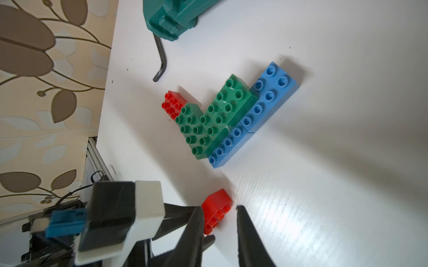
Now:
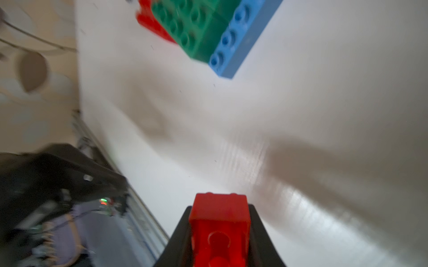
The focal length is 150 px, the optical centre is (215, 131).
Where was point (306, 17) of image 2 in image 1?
[265, 158]
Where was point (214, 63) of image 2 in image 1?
[211, 161]
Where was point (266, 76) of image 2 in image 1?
[244, 183]
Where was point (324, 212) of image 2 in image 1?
out of view
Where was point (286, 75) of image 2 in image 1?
[255, 187]
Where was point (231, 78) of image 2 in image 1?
[223, 173]
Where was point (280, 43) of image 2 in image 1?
[252, 166]
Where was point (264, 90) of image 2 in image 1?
[242, 190]
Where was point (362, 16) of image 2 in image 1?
[292, 171]
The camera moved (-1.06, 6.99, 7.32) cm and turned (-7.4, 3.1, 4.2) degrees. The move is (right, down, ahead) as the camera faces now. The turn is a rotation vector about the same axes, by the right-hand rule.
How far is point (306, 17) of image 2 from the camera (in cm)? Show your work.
Match in image 1: (265, 158)
Lens distortion: small, but non-square pixels can throw off triangulation
Depth ≈ 9.4 cm
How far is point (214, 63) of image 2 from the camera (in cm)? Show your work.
Match in image 1: (211, 161)
Lens distortion: small, but non-square pixels can throw off triangulation
Depth ≈ 13.2 cm
